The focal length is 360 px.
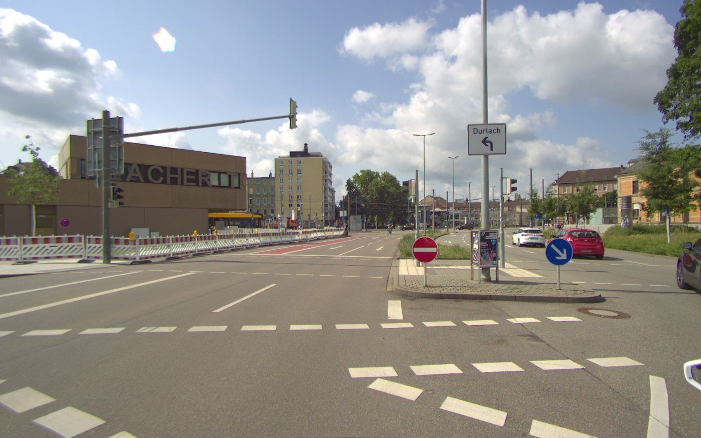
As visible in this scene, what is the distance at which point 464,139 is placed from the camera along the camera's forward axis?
9007 mm

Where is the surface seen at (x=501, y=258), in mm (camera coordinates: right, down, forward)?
(6376, 1523, 15448)

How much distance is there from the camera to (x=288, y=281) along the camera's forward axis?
30.7ft

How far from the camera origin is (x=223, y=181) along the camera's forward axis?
1267 inches

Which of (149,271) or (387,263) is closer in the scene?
(149,271)

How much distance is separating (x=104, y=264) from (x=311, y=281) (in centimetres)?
1005

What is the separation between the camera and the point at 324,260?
47.5 ft

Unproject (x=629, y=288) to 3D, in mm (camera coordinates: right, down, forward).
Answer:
(6546, 1530, 8521)

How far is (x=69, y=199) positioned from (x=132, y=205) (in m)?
3.71

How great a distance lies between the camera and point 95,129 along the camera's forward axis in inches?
615

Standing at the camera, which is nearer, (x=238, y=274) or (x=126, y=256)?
(x=238, y=274)

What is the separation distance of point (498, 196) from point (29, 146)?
870 inches

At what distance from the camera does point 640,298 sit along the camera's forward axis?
7.37 m

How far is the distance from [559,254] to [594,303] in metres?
1.40

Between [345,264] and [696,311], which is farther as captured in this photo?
[345,264]

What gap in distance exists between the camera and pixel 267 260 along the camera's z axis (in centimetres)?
1410

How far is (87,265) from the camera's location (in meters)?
13.5

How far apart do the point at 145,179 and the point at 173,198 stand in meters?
2.40

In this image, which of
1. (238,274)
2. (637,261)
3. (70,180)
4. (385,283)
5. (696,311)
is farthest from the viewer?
(70,180)

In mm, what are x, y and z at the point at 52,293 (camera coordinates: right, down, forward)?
(-6183, 1416, 7385)

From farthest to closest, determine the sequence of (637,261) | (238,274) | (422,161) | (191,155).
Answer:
(422,161) → (191,155) → (637,261) → (238,274)

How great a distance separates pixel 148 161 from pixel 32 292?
2314cm

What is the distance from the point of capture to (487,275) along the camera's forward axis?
9.68 metres
